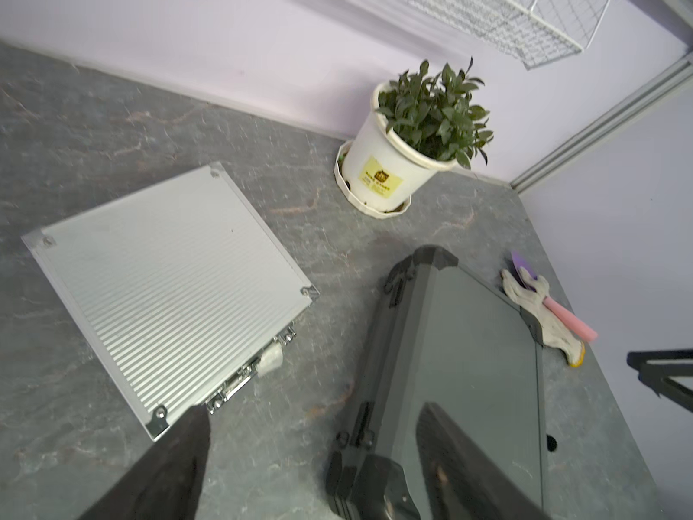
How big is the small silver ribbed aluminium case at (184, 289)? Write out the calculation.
True size ≈ 22.4 cm
Edge pixels: (124, 197), (245, 382)
Apparent size = sqrt((245 - 124)^2 + (382 - 197)^2) = 221 px
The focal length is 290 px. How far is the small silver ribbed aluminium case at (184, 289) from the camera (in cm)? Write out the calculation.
Depth = focal length * true size / apparent size = 290 * 22.4 / 221 = 29.4 cm
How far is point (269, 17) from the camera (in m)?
0.439
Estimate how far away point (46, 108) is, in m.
0.381
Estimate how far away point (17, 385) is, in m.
0.260
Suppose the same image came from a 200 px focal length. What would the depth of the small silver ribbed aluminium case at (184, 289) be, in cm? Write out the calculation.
Depth = focal length * true size / apparent size = 200 * 22.4 / 221 = 20.3 cm
